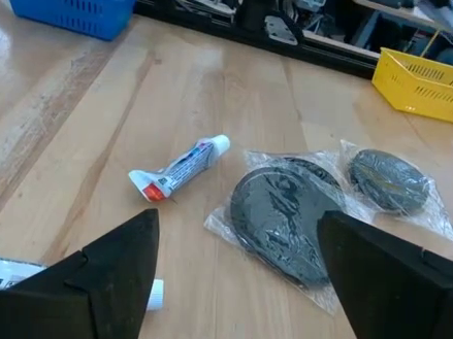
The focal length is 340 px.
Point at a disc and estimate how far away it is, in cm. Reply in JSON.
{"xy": [390, 181], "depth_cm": 32.9}
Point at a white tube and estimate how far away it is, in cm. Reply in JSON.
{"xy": [156, 183], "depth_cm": 23.8}
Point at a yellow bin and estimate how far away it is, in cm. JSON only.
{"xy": [426, 87], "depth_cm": 47.4}
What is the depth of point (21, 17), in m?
0.424
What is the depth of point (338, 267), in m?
0.092
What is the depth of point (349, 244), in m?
0.087
